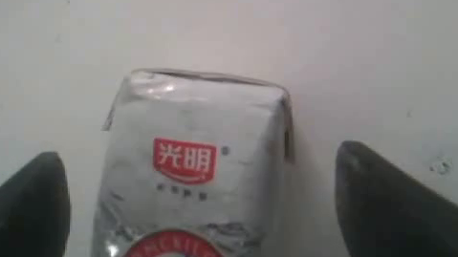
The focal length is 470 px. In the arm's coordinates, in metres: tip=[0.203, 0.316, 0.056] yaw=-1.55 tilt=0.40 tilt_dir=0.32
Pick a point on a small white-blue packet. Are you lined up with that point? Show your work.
Small white-blue packet: at (197, 184)
Spot straight below the gripper: (197, 191)
Gap right in the picture ≈ 0.001 m
Gap up in the picture ≈ 0.002 m
Picture right, in the arm's axes = (cos(yaw), sin(yaw)) = (cos(-1.55), sin(-1.55)) = (0.021, -1.000)
Picture up, in the arm's axes = (-sin(yaw), cos(yaw)) = (1.000, 0.021)
Move = gap right × picture right + gap up × picture up = 0.001 × (0.021, -1.000) + 0.002 × (1.000, 0.021) = (0.002, -0.001) m
New position = tip + move = (0.203, 0.316) + (0.002, -0.001) = (0.205, 0.315) m
Length of the move = √(0.002² + (-0.001)²) = 0.002 m
Lined up (within 0.02 m)? 0.002 < 0.02, so yes
